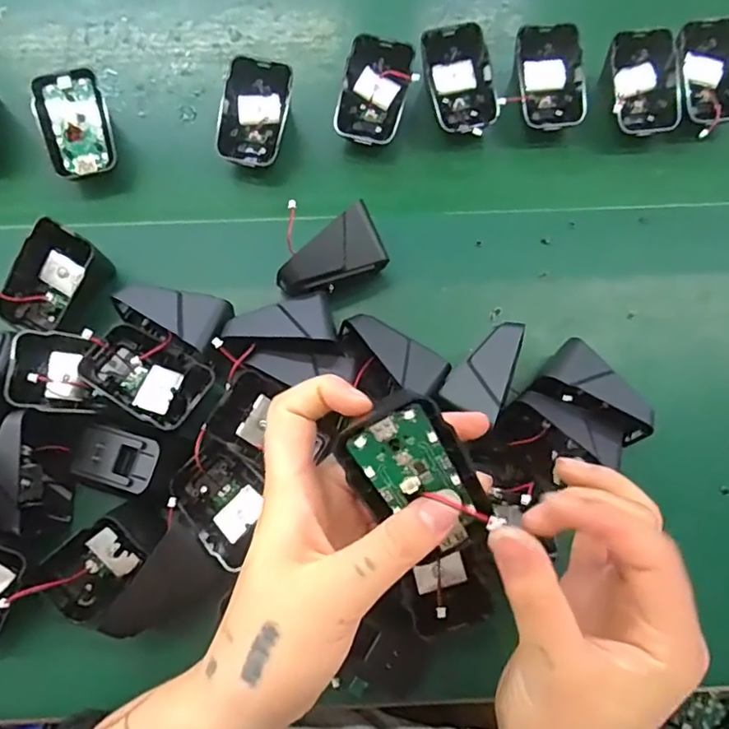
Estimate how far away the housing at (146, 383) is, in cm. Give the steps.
Opposite edges: (103, 339), (194, 409)
True size ≈ 6.7 cm
Size in the image = √((194 - 103)² + (409 - 339)²) = 115 px
Focal length ≈ 570 px
Distance from the camera = focal length × true size / size in the image = 570 × 6.7 / 115 = 33.2 cm
